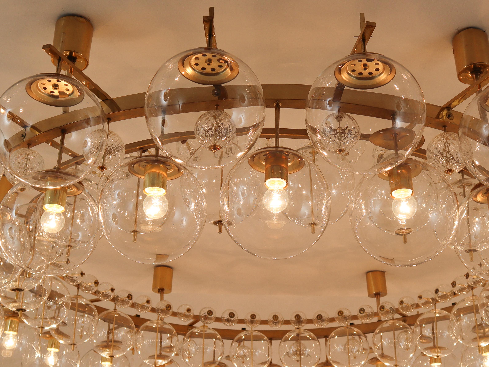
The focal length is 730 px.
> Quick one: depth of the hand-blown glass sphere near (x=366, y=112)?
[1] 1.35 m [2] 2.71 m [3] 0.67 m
[1]
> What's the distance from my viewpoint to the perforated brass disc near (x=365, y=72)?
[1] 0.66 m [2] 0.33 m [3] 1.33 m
[3]
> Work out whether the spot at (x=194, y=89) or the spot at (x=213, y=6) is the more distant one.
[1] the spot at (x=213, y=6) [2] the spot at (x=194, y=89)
[1]
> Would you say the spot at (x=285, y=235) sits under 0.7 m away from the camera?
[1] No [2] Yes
[1]
